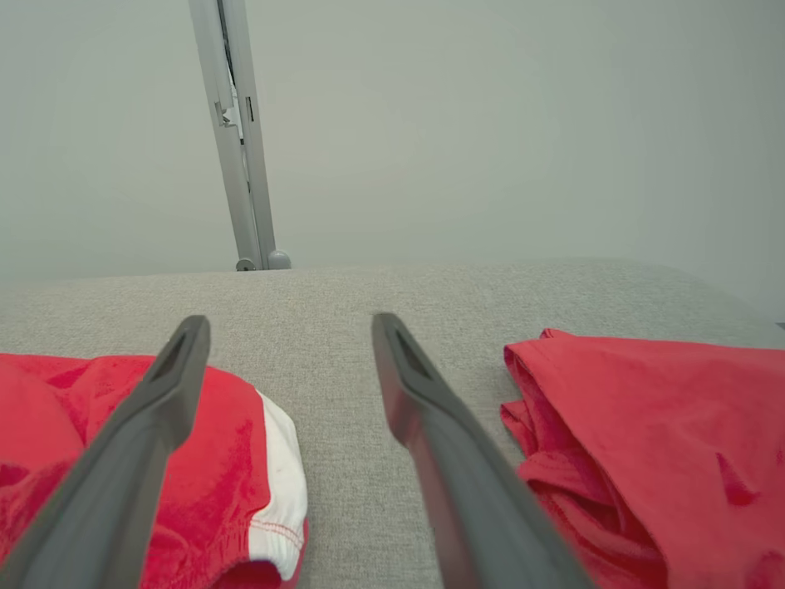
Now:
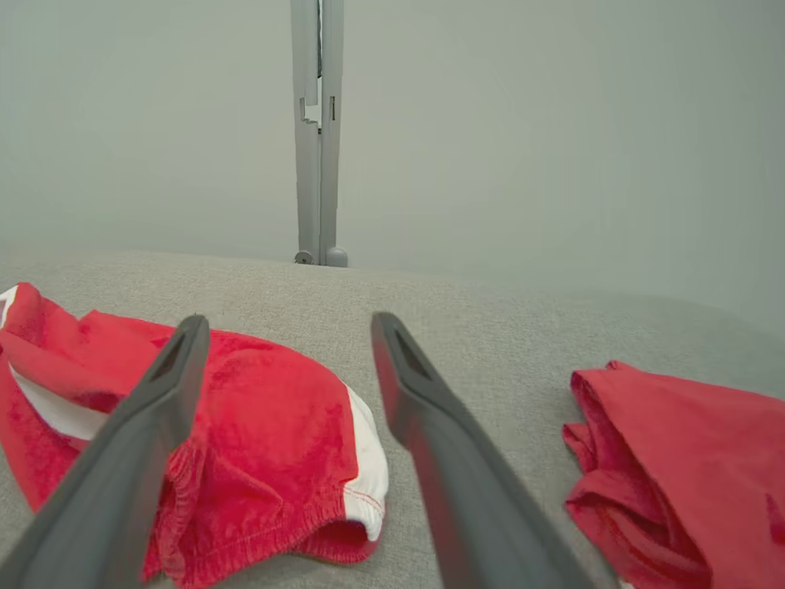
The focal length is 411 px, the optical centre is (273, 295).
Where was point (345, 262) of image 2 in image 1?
[288, 264]
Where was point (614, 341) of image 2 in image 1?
[547, 308]
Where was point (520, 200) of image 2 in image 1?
[448, 181]
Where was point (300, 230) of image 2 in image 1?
[237, 238]
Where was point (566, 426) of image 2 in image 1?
[504, 406]
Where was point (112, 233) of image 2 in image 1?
[41, 265]
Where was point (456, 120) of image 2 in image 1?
[374, 108]
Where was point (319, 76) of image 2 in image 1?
[231, 78]
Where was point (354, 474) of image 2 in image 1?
[264, 502]
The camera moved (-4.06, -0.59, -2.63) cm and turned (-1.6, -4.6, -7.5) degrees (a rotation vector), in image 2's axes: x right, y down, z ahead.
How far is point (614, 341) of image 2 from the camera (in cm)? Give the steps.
Match in image 1: (547, 308)
Lens distortion: too large to triangulate
Estimated depth ≈ 32.8 cm
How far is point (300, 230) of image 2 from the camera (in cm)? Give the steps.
Match in image 1: (237, 238)
Lens distortion: small
Without the rotation = (237, 238) rotated by (1.6, 4.6, 7.5) degrees = (278, 224)
Disparity in x = 278 - 300 = -22 px
Pixels from centre = 278 - 273 = 5 px
Depth = (focal length × move right - pixels from centre × move ahead) / disparity = (411 × (-4.06) - 5 × (-2.63)) / (-22) = (-1668.66 - (-13.15)) / (-22) = -1655.51 / (-22) = 75.3 cm
